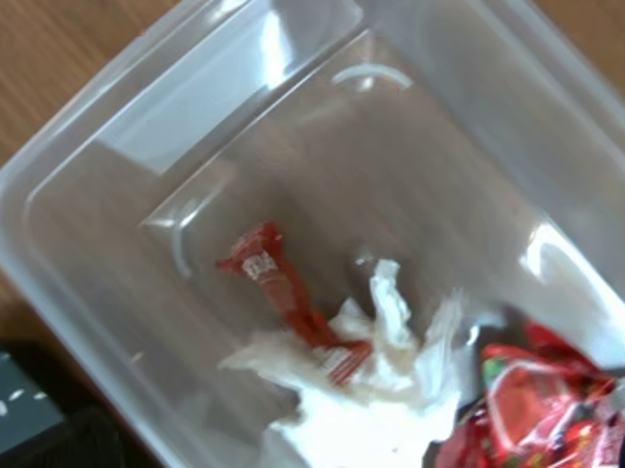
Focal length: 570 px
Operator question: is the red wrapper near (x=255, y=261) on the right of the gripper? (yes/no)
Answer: No
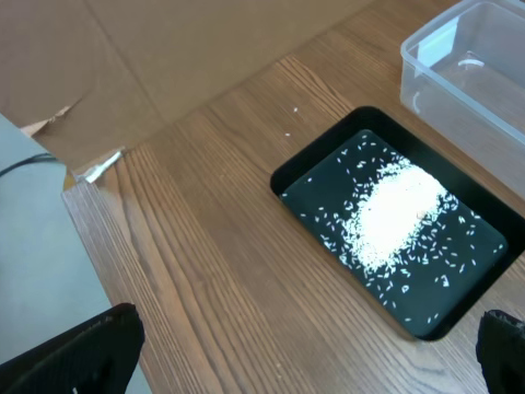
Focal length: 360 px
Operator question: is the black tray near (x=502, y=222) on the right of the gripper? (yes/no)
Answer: Yes
